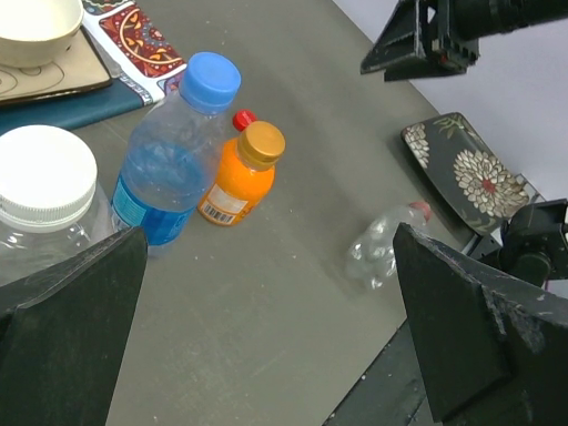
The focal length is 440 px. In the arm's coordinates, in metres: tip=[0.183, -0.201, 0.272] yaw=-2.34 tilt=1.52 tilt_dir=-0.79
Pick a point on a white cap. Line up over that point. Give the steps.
White cap: pixel (39, 168)
Where the gripper would land: (132, 386)
Offset right in the image ≈ -0.080 m
Offset up in the image ≈ 0.027 m
Image right, in the arm's axes = (cos(yaw), sin(yaw)) = (cos(-2.34), sin(-2.34)) = (-0.696, -0.718)
Image up, in the arm's axes = (-sin(yaw), cos(yaw)) = (0.718, -0.696)
Move = offset right × image right + offset up × image up = -0.080 × (-0.696, -0.718) + 0.027 × (0.718, -0.696) = (0.075, 0.039) m
New position = tip + move = (0.183, -0.201) + (0.075, 0.039) = (0.258, -0.162) m
Length of the move = √(0.075² + 0.039²) = 0.085 m
Lined up before the move (within 0.02 m)? 0.085 ≥ 0.02, so no
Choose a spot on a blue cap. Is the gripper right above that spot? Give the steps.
Blue cap: pixel (211, 80)
Where the gripper would land: (132, 386)
Offset right in the image ≈ -0.017 m, ignoring height (the point only appears right of the landing spot because of the viewpoint)
Offset up in the image ≈ 0.116 m
Image right, in the arm's axes = (cos(yaw), sin(yaw)) = (cos(-2.34), sin(-2.34)) = (-0.696, -0.718)
Image up, in the arm's axes = (-sin(yaw), cos(yaw)) = (0.718, -0.696)
Move = offset right × image right + offset up × image up = -0.017 × (-0.696, -0.718) + 0.116 × (0.718, -0.696) = (0.095, -0.069) m
New position = tip + move = (0.183, -0.201) + (0.095, -0.069) = (0.278, -0.270) m
Length of the move = √(0.095² + (-0.069)²) = 0.117 m
Lined up (within 0.02 m)? 0.117 ≥ 0.02, so no
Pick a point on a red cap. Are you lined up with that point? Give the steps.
Red cap: pixel (245, 113)
Where the gripper would land: (132, 386)
Offset right in the image ≈ 0.077 m
Offset up in the image ≈ 0.322 m
Image right, in the arm's axes = (cos(yaw), sin(yaw)) = (cos(-2.34), sin(-2.34)) = (-0.696, -0.718)
Image up, in the arm's axes = (-sin(yaw), cos(yaw)) = (0.718, -0.696)
Move = offset right × image right + offset up × image up = 0.077 × (-0.696, -0.718) + 0.322 × (0.718, -0.696) = (0.178, -0.279) m
New position = tip + move = (0.183, -0.201) + (0.178, -0.279) = (0.361, -0.480) m
Length of the move = √(0.178² + (-0.279)²) = 0.331 m
Lined up (within 0.02 m)? 0.331 ≥ 0.02, so no
